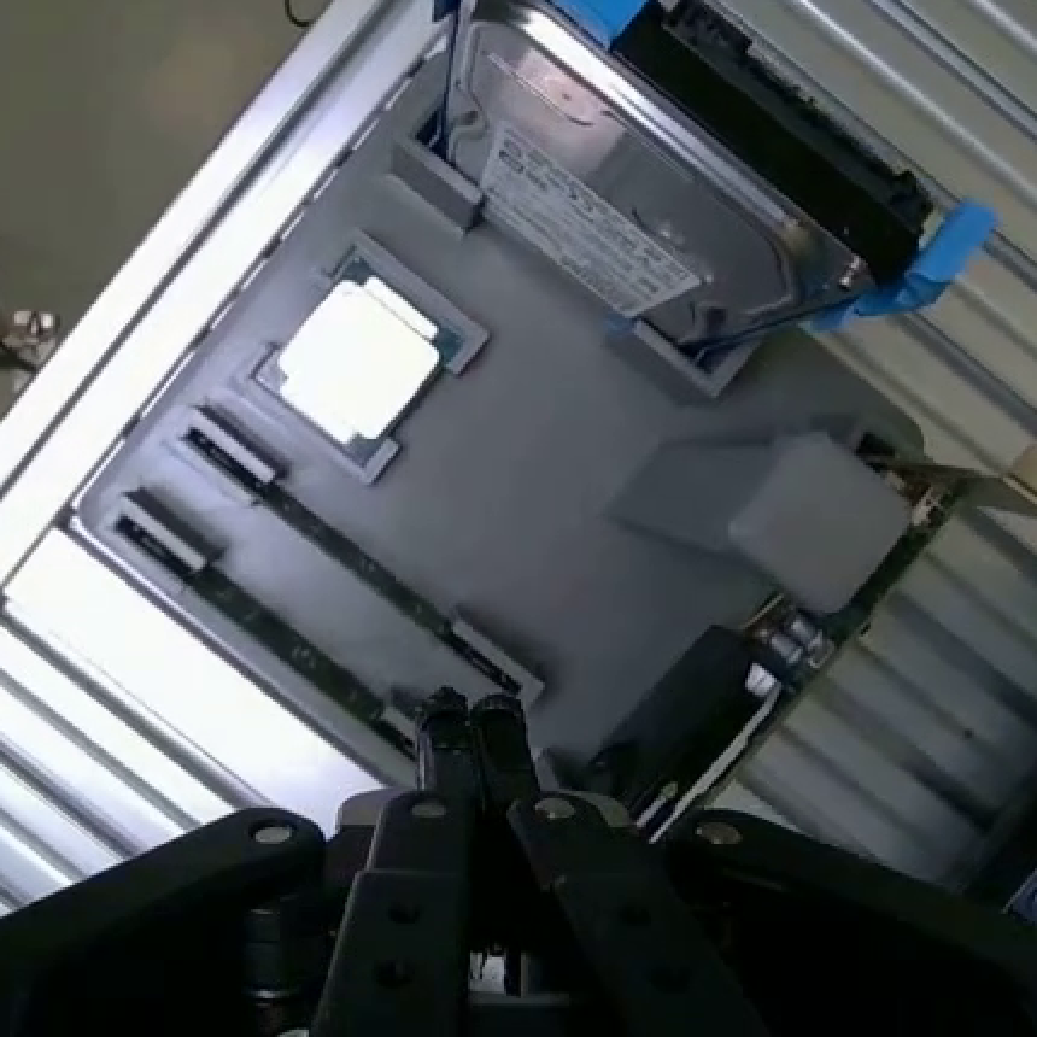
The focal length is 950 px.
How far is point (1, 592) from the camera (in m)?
0.335
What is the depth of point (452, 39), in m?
0.217
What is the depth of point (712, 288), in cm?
22.2
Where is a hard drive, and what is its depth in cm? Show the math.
Location: (606, 170)
Edge pixels: (461, 8), (843, 300)
Size in pixels = √((843 - 461)² + (300 - 8)²) = 481 px
True size ≈ 9.7 cm
Distance from the camera = focal length × true size / size in pixels = 950 × 9.7 / 481 = 19.2 cm
